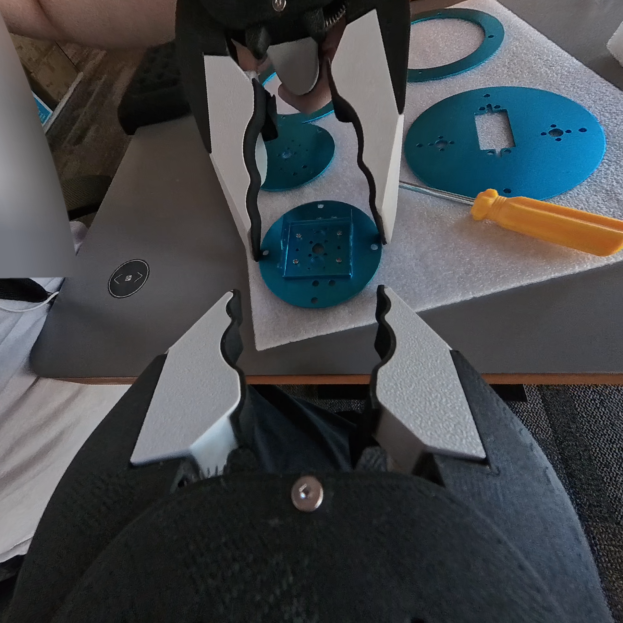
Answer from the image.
**What's the distance to the large blue plate at (505, 141) from the camera position? Measure in cm.**
18.2

**What's the distance to the spot at pixel (554, 412) from the camera position? Measure in cm.**
69.0

**What's the distance to the spot at pixel (196, 196) from the camera position? Measure in cm.**
22.9

**What's the distance to the spot at pixel (618, 208) from the camera position? Measure in cm.**
14.7

